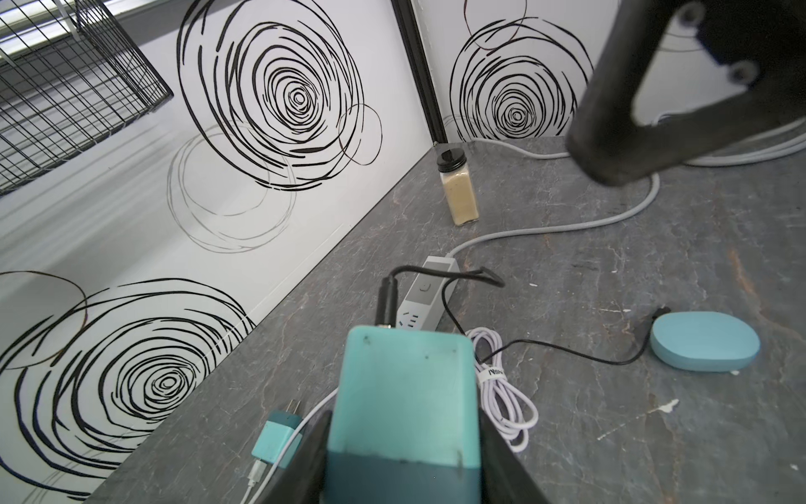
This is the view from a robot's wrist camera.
What's the sideways direction that gets the gripper clear of the white power strip?
Answer: Left
Should the teal plug adapter go down or up in the frame in order to reach the white power strip?
Answer: Up
In terms of the image's left and right, which way does the teal plug adapter go to reach the teal charger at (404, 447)?
Answer: Right
Is the teal charger closer to the camera or farther from it than the white power strip?
Answer: Closer
versus the teal charger, is the teal plug adapter farther or closer in camera depth?
Answer: Farther
